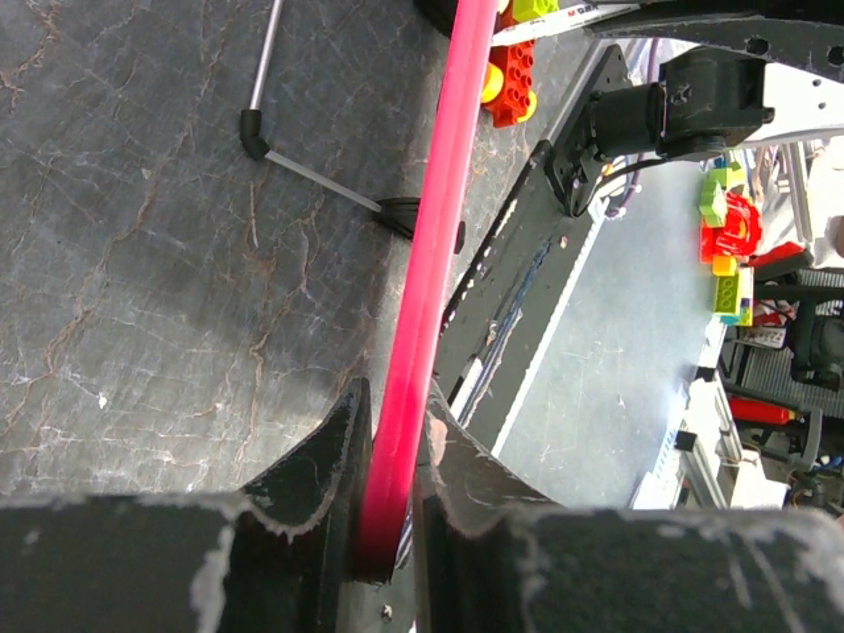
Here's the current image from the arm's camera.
Operator: right of the claw: the white marker at pixel (528, 33)?
Robot: yes
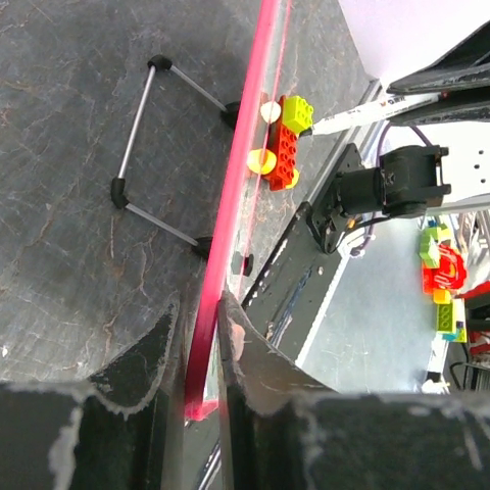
Operator: right of the claw: the pink strip at pixel (246, 123)?
Robot: yes
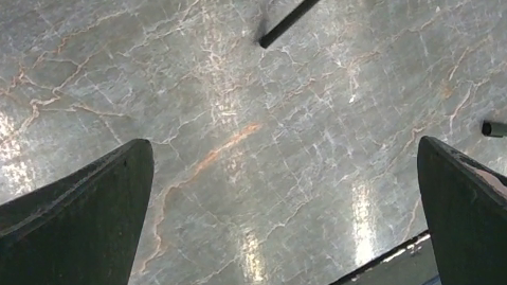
Operator: right of the claw: the marker?
Robot: yes
